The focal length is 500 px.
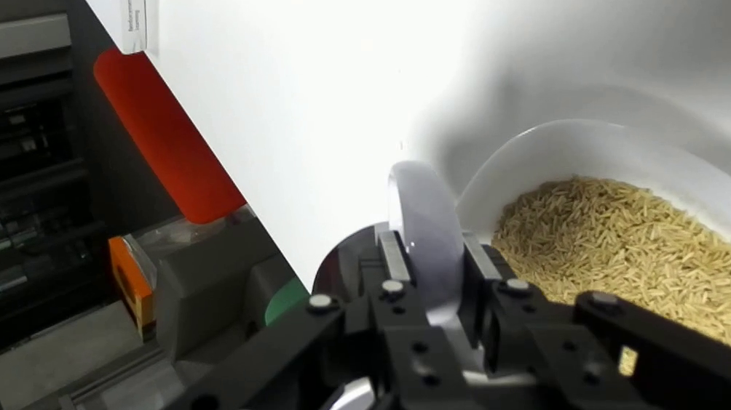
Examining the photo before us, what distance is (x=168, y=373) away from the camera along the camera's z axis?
8.193 feet

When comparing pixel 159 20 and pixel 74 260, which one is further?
pixel 74 260

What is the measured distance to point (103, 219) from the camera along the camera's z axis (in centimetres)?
576.5

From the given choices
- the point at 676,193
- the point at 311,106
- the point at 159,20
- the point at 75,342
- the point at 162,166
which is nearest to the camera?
the point at 676,193

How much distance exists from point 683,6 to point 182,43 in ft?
1.959

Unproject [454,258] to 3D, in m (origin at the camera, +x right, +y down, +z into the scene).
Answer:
(0.027, 0.016, 0.156)

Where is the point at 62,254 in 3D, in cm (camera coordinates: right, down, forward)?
(-370.2, 60.3, 585.4)

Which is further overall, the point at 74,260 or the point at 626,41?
the point at 74,260

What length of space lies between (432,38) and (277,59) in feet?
0.691

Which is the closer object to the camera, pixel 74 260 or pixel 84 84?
pixel 84 84

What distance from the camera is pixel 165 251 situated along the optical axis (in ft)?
6.996

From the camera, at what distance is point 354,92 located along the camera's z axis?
1.434 ft

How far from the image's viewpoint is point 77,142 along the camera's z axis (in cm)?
521.4

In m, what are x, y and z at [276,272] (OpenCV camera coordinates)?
(-0.312, 0.235, 1.720)

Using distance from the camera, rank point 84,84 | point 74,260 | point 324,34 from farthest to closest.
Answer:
point 74,260 > point 84,84 > point 324,34

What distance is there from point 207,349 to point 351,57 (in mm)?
1818

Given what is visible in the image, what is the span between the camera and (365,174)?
1.543 ft

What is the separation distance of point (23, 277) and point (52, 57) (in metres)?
2.919

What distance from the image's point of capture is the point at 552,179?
307 mm

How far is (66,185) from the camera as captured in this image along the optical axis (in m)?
5.495

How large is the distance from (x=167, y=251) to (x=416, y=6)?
203.4 centimetres

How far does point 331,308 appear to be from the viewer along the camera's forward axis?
4.69 inches

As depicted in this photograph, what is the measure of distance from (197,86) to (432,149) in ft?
1.391
